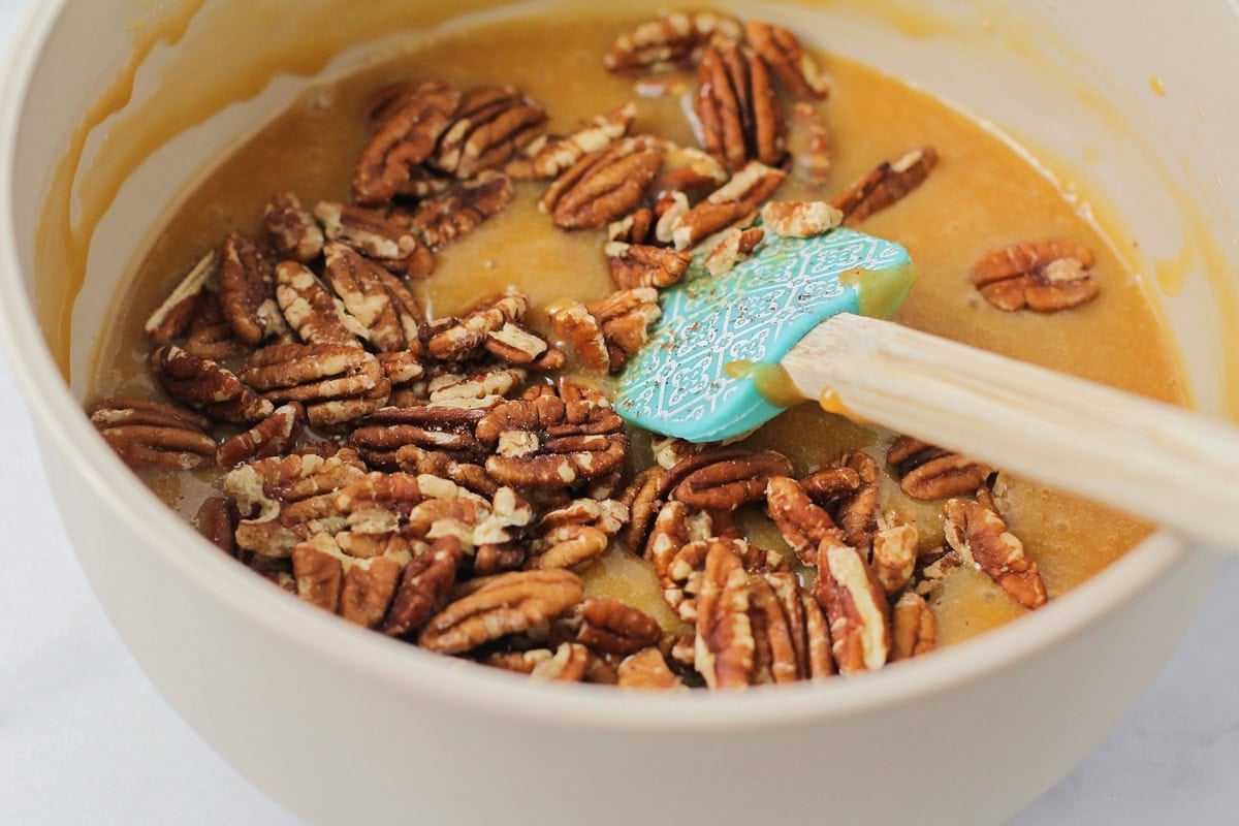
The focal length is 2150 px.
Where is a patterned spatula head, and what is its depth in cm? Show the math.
Position in the image: (751, 328)
Opposite edges: (622, 415), (890, 242)
Apparent size = √((890 − 622)² + (415 − 242)²) = 319 px
Real size ≈ 6.3 cm
Depth = focal length × real size / apparent size = 2150 × 6.3 / 319 = 42.5 cm
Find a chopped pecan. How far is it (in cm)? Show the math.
Position in the image: (501, 609)
Opposite edges: (417, 640), (580, 579)
Apparent size = √((580 − 417)² + (640 − 579)²) = 174 px
Real size ≈ 3.1 cm
Depth = focal length × real size / apparent size = 2150 × 3.1 / 174 = 38.3 cm
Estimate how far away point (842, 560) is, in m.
0.40
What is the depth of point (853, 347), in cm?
39.7
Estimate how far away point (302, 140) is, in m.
0.49
